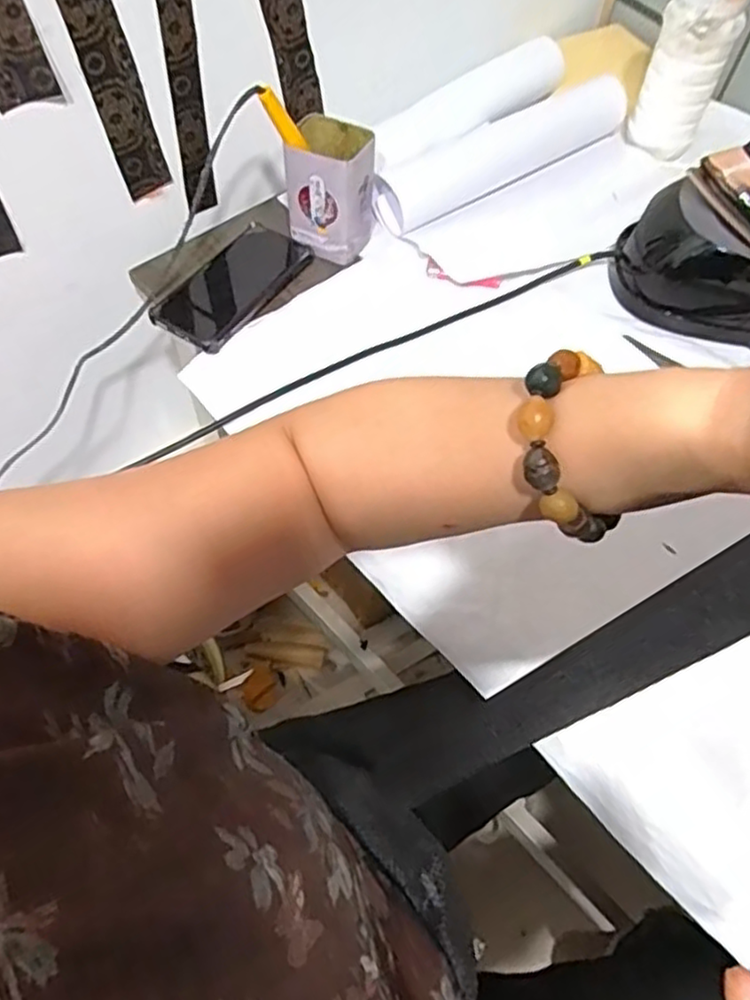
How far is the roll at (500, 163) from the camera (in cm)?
76.7
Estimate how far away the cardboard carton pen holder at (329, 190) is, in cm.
68.8
